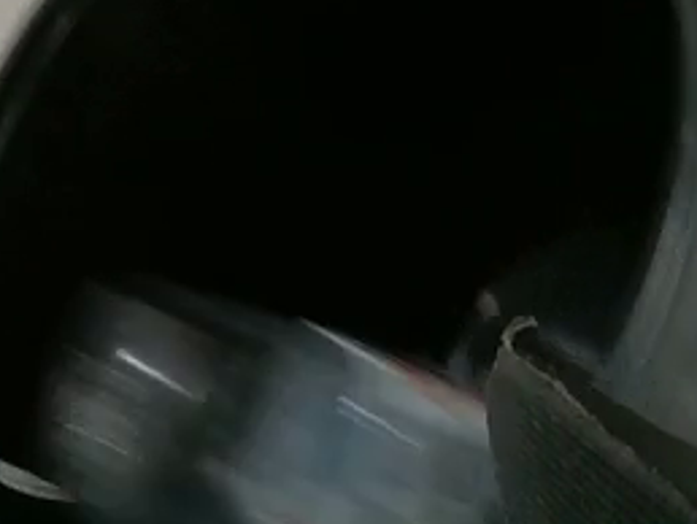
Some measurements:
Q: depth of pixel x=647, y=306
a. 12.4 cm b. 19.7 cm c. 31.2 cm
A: b.
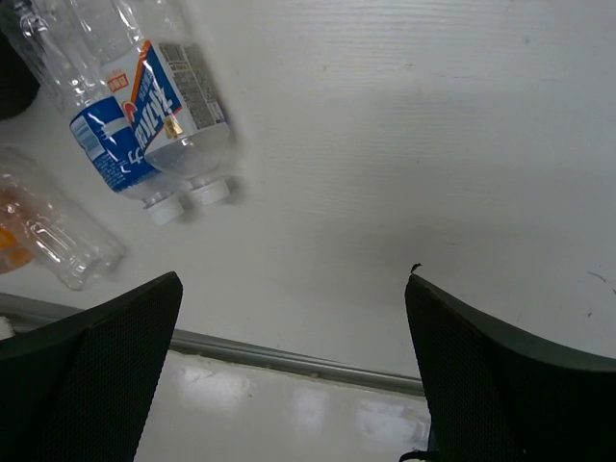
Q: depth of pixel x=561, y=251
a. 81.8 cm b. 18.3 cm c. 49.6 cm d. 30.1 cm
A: d.
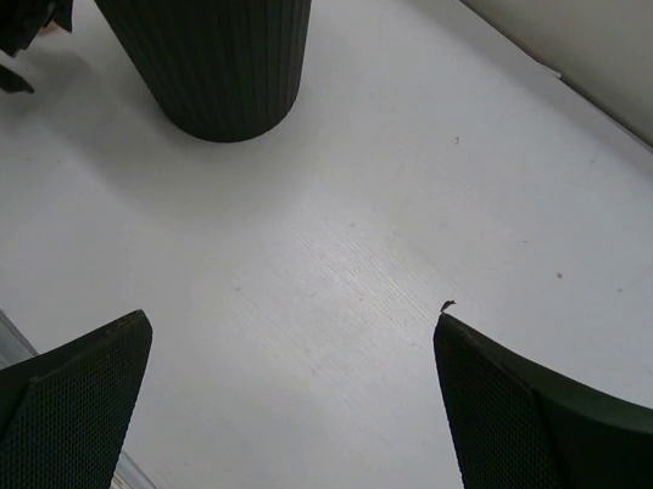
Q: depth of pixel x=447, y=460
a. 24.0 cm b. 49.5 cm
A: b.
